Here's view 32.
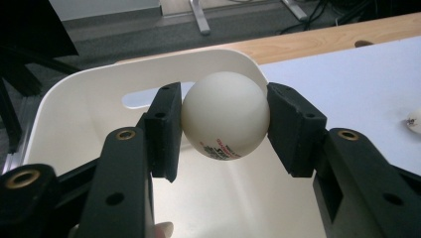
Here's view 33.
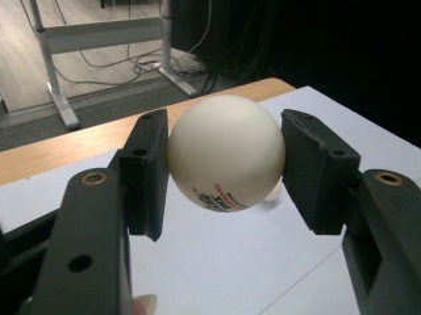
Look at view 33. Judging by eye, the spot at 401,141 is 21.5 in from the camera.
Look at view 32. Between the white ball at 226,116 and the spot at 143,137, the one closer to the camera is the spot at 143,137.
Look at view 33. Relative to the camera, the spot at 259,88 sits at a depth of 27.3 in.
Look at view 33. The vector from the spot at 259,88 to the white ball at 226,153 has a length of 24.7 in.
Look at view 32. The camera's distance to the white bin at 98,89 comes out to 7.9 in.
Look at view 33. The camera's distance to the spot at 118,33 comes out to 69.8 in.
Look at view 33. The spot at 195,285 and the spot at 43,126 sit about 61.6 in from each other.
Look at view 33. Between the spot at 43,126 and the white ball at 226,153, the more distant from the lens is the spot at 43,126.
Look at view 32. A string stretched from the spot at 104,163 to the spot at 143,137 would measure 0.6 in.
